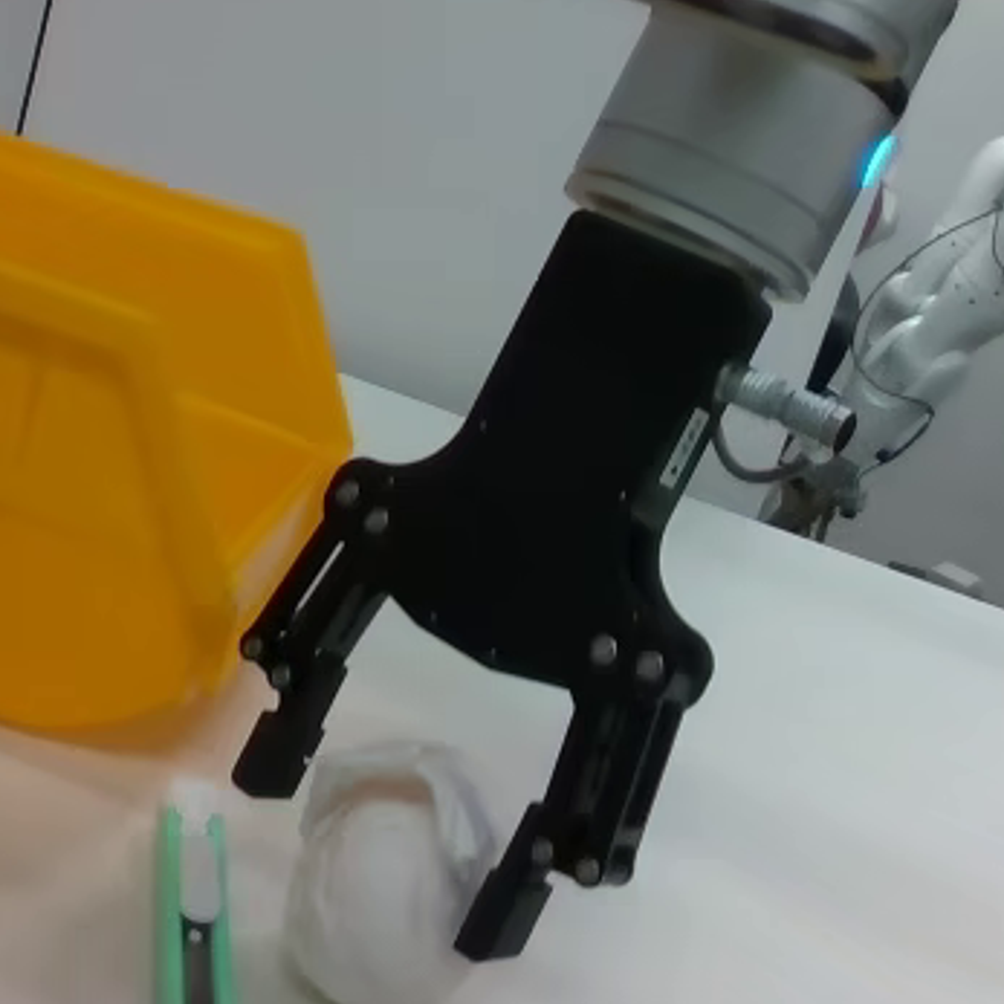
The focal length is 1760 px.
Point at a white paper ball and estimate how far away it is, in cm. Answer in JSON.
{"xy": [383, 883], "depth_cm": 36.9}
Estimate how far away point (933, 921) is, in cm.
49.5
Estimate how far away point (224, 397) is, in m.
0.547
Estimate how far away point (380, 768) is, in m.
0.378
